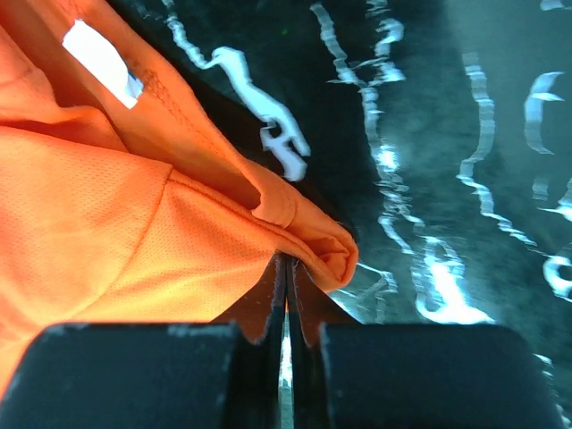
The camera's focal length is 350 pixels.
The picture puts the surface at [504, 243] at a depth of 14.2 centimeters.
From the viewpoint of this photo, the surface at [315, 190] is 13.7 centimeters away.
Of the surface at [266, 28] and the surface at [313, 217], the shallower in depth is the surface at [266, 28].
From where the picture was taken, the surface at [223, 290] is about 14.9 centimeters away.
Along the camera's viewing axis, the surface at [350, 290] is 16.4 centimeters out.
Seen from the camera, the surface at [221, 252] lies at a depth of 13.8 centimeters.
